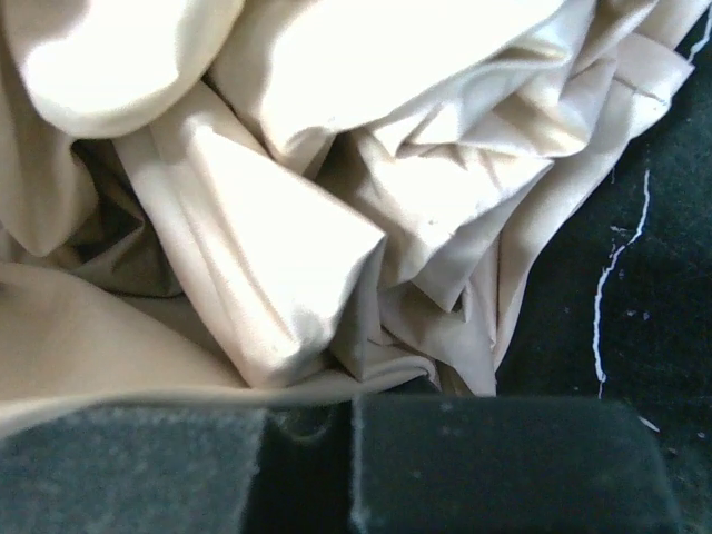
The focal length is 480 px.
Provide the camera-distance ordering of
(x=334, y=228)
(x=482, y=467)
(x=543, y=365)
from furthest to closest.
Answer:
1. (x=543, y=365)
2. (x=334, y=228)
3. (x=482, y=467)

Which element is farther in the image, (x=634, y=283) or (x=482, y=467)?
(x=634, y=283)

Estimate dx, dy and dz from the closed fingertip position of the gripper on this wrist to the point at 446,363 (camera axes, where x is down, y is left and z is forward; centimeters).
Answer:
(0.0, -1.3, -5.7)

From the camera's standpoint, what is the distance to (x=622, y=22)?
6.5 centimetres

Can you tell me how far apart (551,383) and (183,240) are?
0.084 m

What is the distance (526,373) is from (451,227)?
2.29 inches

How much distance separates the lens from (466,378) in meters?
0.093

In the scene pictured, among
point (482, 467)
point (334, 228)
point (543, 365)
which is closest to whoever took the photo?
point (482, 467)

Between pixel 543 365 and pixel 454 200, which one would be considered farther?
pixel 543 365

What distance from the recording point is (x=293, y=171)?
0.227ft

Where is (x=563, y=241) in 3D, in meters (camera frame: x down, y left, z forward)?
(-0.005, -0.042, 0.095)

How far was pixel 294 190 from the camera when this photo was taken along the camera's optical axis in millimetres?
68

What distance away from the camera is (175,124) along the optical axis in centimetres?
7.3

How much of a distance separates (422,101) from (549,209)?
0.119 feet

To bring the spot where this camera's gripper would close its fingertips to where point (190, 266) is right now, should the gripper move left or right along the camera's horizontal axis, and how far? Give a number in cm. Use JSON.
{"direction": "left", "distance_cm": 3.0}

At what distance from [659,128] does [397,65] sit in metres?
0.047

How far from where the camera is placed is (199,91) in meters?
0.073

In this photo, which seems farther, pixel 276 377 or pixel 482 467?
pixel 276 377

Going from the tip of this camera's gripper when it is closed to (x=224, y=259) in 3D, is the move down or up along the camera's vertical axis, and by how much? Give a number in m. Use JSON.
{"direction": "up", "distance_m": 0.020}

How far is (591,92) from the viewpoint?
0.071m

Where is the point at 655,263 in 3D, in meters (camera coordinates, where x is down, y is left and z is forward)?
(-0.001, -0.054, 0.082)

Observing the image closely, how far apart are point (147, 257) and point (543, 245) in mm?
73

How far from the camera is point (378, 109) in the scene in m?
0.063

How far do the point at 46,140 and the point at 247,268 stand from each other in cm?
3.6

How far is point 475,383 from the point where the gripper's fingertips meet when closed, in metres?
0.058

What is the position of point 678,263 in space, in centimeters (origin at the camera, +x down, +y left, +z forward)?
(-0.1, -5.6, 7.9)

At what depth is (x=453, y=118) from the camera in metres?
0.065
